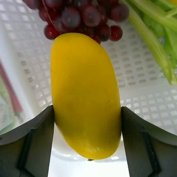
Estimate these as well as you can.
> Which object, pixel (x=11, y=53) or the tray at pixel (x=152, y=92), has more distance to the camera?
The tray at pixel (x=152, y=92)
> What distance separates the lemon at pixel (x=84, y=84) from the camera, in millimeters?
136 mm
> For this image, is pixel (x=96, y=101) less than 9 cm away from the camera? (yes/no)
No
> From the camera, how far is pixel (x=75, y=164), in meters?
0.320 m
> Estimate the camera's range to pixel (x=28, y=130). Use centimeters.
8.9 cm
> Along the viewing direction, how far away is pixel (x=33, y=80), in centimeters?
18.5 cm
